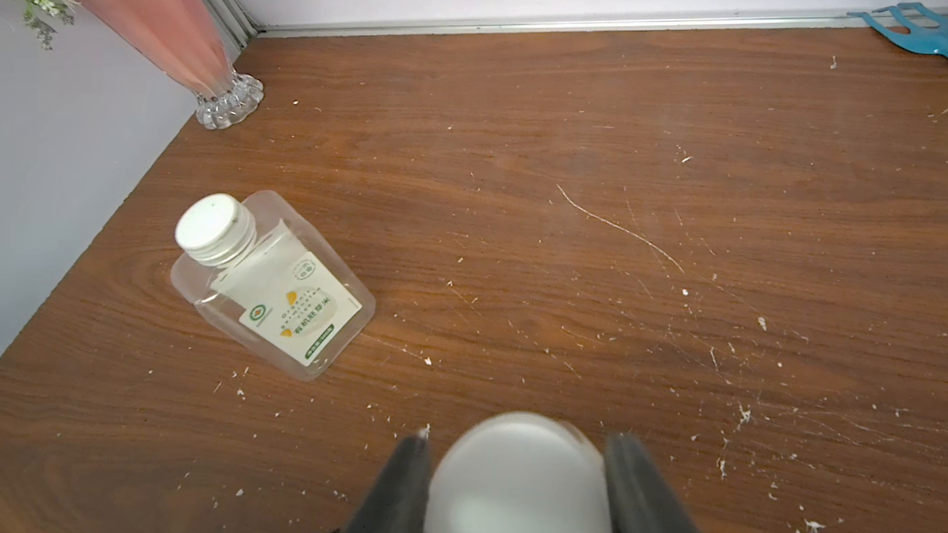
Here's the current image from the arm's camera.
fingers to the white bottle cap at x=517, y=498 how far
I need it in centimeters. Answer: 1.5 cm
